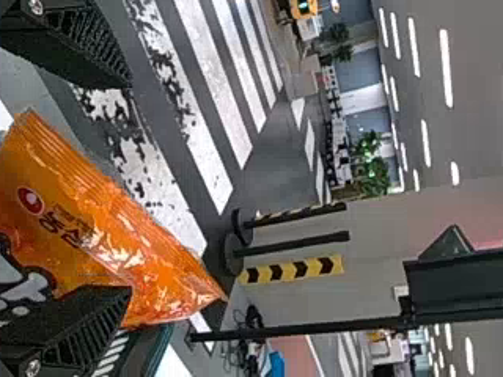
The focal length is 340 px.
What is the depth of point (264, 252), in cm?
244.2
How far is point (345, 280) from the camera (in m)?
2.45
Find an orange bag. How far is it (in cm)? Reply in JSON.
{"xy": [82, 233], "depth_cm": 17.9}
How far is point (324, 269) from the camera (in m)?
2.43
